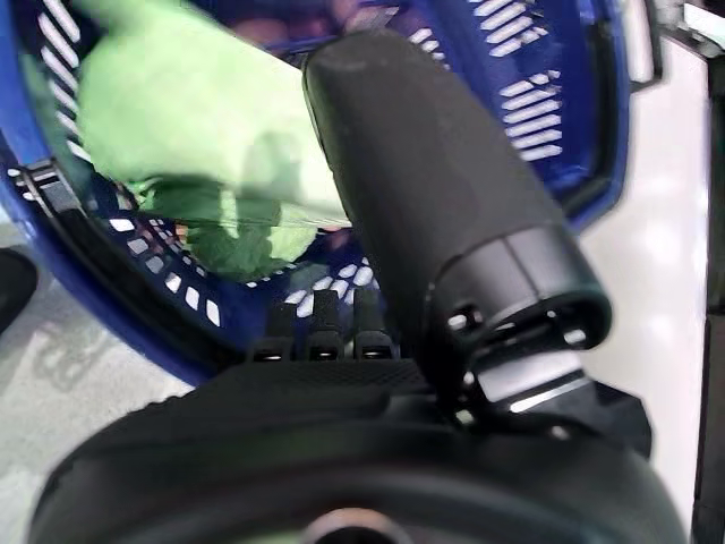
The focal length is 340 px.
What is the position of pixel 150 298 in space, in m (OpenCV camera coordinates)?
(-0.099, 0.016, 0.163)

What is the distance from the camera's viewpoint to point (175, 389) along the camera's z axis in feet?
1.554

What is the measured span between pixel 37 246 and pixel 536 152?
1.335ft

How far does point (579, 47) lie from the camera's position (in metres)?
0.319

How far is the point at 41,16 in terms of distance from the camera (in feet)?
0.572

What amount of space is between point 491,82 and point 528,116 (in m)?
0.060

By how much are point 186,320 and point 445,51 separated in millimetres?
409

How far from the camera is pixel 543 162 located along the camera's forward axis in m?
0.359

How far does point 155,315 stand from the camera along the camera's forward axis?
0.162m

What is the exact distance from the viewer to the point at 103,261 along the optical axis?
157 millimetres

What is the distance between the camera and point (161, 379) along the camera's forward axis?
0.466 metres

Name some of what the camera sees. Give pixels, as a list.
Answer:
- vegetable (194, 126)

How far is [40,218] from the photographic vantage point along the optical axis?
147 mm

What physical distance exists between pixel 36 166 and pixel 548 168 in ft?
1.296

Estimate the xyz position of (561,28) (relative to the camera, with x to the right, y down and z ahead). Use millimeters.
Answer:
(192, -225, 325)
